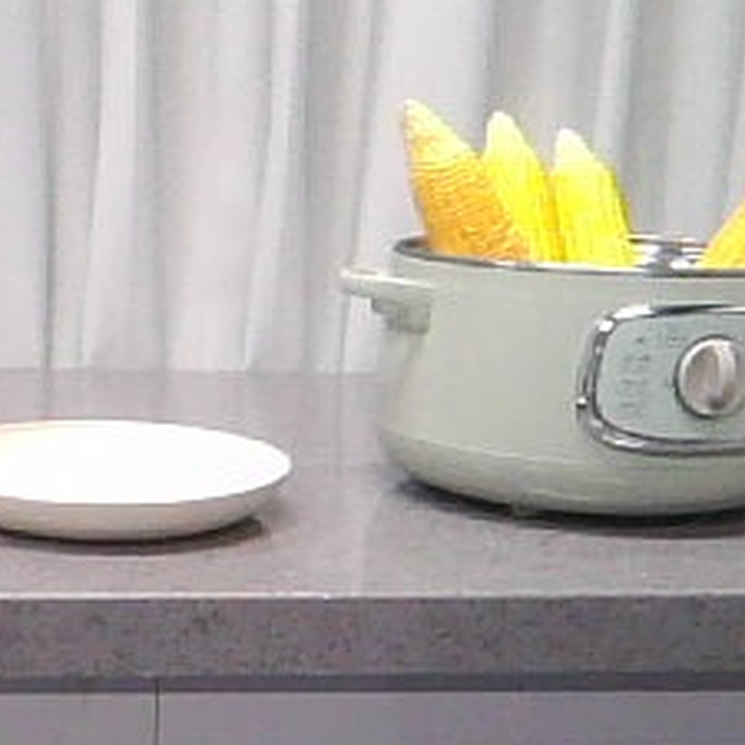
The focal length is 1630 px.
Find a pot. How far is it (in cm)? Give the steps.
Location: (551, 389)
Opposite edges: (597, 269), (597, 511)
Size in pixels = 511 - 269 = 242 px
Actual size ≈ 12.1 cm
Depth = focal length · actual size / size in pixels = 1630 · 12.1 / 242 = 81.5 cm
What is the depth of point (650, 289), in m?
0.807
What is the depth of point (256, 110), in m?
1.275
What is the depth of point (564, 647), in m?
0.751
